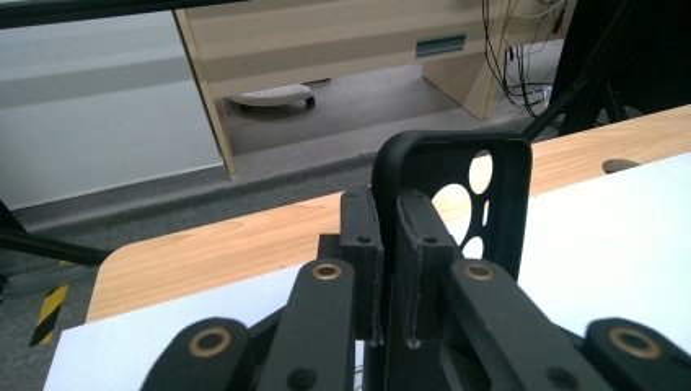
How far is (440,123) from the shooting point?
5.487 ft

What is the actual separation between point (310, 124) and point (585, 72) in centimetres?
113.3

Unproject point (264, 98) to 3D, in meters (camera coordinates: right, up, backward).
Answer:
(-0.392, 0.464, -1.695)

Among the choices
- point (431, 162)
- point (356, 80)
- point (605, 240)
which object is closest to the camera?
point (431, 162)

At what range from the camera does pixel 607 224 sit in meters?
0.309

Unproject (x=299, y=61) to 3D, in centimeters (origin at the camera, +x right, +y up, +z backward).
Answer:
(-16.9, 47.8, -125.6)

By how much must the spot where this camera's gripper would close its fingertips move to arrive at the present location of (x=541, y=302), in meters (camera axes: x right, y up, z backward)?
(0.133, -0.071, -0.142)

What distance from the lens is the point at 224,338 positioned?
0.058m

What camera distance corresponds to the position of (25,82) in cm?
99.4

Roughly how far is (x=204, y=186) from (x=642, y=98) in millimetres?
1687

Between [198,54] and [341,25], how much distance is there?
0.487 m

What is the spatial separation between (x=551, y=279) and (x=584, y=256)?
4.1cm

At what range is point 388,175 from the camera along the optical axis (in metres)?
0.103

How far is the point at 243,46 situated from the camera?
1161mm

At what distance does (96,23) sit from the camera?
0.967 m

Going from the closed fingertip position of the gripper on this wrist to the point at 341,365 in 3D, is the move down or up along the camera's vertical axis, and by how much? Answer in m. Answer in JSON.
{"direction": "down", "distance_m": 0.016}

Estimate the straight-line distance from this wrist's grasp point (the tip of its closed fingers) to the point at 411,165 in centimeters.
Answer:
2.3

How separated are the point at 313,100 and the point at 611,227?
1676 mm

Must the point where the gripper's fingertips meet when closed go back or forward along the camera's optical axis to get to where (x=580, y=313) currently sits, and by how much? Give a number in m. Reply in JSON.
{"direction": "forward", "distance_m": 0.134}

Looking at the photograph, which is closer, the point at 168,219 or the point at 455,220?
the point at 455,220

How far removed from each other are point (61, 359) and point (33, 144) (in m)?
1.201

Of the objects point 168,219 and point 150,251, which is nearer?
point 150,251

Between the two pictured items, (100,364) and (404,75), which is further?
(404,75)

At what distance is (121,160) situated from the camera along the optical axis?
1.228m

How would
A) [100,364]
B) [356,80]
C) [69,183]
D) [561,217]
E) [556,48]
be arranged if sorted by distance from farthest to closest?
[356,80]
[556,48]
[69,183]
[561,217]
[100,364]

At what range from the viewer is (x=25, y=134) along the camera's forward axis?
3.527ft

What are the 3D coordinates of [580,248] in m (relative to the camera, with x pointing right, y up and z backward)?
(0.194, -0.044, -0.290)
